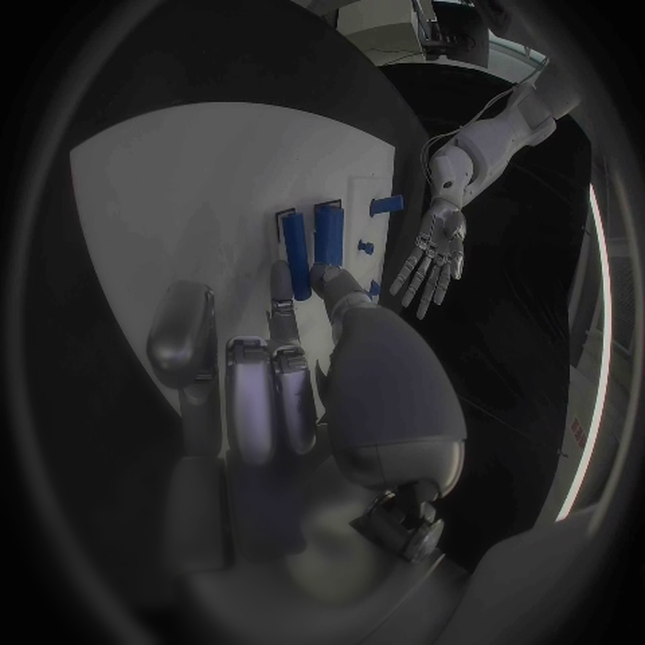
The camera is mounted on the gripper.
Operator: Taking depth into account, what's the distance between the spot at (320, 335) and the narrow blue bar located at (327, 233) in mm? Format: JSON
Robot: {"result_mm": 117}
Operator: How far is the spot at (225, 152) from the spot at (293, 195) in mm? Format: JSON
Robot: {"result_mm": 66}
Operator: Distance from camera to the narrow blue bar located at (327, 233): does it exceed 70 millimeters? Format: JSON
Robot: {"result": true}
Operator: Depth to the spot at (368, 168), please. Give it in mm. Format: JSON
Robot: {"result_mm": 213}
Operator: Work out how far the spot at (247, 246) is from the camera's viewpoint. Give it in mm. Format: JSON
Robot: {"result_mm": 126}
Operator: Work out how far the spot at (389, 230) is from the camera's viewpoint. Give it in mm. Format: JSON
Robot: {"result_mm": 344}
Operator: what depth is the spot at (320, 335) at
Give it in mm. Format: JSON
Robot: {"result_mm": 240}
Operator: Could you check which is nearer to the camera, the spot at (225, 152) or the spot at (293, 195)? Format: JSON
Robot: {"result": "spot at (225, 152)"}
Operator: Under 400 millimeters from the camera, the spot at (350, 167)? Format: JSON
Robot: {"result": true}
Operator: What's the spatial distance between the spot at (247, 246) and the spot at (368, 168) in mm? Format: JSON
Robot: {"result_mm": 197}
